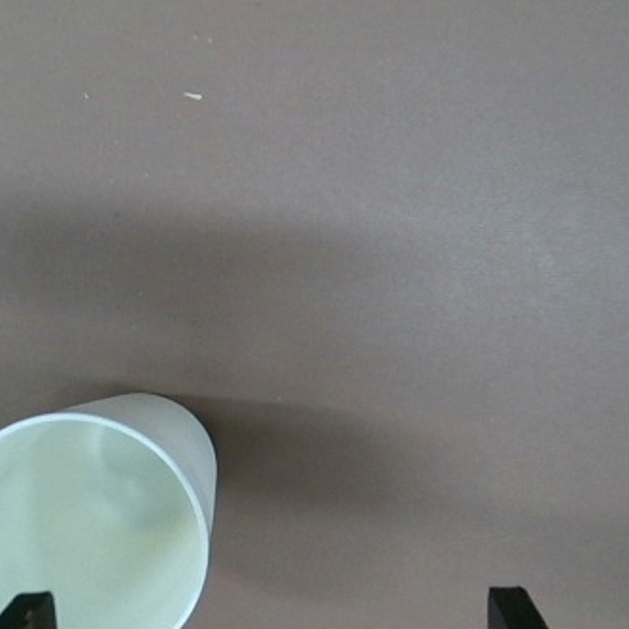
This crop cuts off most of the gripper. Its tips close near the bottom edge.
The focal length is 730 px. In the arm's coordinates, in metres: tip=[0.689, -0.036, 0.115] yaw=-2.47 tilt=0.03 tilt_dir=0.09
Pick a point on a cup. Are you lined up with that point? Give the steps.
Cup: at (82, 505)
Where the gripper would land: (297, 461)
Offset right in the image ≈ -0.082 m
Offset up in the image ≈ -0.014 m
Image right, in the arm's axes = (cos(yaw), sin(yaw)) = (cos(-2.47), sin(-2.47)) = (-0.783, -0.622)
Image up, in the arm's axes = (-sin(yaw), cos(yaw)) = (0.622, -0.783)
Move = offset right × image right + offset up × image up = -0.082 × (-0.783, -0.622) + (-0.014) × (0.622, -0.783) = (0.055, 0.062) m
Goal = tip + move = (0.689, -0.036) + (0.055, 0.062) = (0.744, 0.026) m
Length of the move = √(0.055² + 0.062²) = 0.083 m
Lined up (within 0.02 m)? 0.083 ≥ 0.02, so no
